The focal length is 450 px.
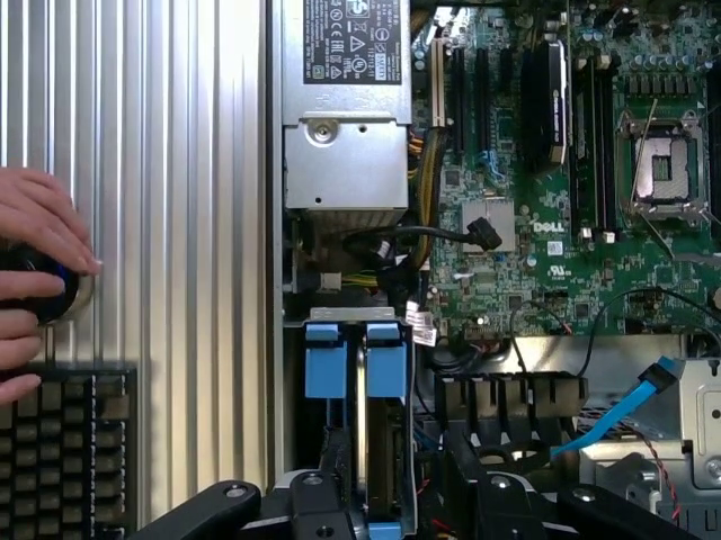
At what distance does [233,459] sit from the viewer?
38.7cm

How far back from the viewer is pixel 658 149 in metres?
0.382

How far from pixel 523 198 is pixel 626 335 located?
0.149 metres

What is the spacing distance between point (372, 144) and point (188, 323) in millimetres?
251

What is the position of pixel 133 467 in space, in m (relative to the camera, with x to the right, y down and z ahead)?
(-0.191, 0.163, 0.371)

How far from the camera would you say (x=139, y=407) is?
1.251ft

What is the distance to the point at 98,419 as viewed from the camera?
35.8 centimetres

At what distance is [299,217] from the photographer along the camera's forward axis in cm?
24.9

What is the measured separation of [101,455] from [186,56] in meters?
0.347

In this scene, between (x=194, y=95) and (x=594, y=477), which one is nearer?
(x=594, y=477)

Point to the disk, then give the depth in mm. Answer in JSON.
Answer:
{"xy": [377, 451], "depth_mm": 238}

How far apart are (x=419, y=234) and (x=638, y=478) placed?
18.7 centimetres

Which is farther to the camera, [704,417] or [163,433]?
[163,433]

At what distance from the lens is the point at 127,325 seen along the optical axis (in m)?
0.387

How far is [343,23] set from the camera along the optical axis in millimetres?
227

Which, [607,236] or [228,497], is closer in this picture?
[228,497]

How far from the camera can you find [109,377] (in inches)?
14.07

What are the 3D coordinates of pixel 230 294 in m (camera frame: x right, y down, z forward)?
(-0.114, 0.017, 0.391)
